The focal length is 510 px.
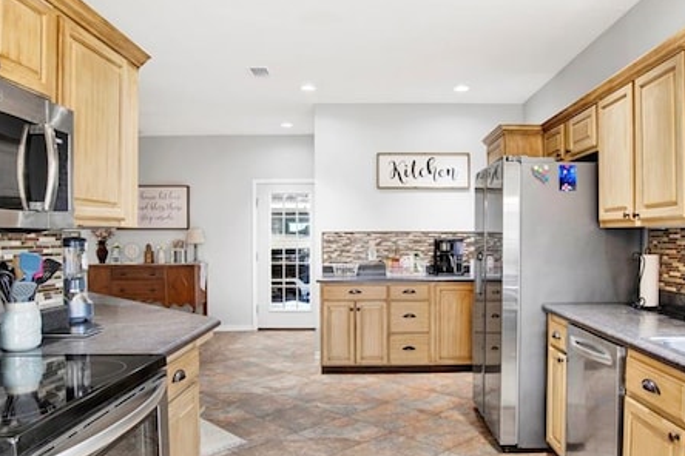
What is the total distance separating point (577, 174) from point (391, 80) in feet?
7.19

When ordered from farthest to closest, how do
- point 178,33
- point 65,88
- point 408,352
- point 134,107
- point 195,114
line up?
point 195,114
point 408,352
point 178,33
point 134,107
point 65,88

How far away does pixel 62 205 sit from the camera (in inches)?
73.8

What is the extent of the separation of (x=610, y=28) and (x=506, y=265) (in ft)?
5.98

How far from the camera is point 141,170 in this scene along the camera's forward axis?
24.0 ft

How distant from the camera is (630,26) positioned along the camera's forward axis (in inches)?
123

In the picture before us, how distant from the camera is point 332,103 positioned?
17.9ft

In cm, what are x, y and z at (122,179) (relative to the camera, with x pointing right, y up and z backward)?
(-99, 22, -240)

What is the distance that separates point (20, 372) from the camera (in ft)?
5.23

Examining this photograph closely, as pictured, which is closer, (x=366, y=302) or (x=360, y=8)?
(x=360, y=8)

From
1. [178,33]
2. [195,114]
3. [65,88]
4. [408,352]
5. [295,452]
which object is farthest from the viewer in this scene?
[195,114]

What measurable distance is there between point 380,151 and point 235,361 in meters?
2.69

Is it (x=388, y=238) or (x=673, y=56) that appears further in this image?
(x=388, y=238)

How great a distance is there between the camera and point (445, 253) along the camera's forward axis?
17.2ft

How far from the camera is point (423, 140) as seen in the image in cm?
540

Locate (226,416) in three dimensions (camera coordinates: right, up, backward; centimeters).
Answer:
(-84, -138, -374)

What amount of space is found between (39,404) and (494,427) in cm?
264

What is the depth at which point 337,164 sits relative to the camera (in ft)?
17.8

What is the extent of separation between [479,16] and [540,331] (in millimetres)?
2047

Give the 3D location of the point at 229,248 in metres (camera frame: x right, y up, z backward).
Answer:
(-1.54, -0.29, -7.14)

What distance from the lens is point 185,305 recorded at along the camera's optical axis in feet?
21.6

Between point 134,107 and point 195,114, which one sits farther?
point 195,114

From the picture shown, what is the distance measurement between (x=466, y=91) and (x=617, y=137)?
245cm
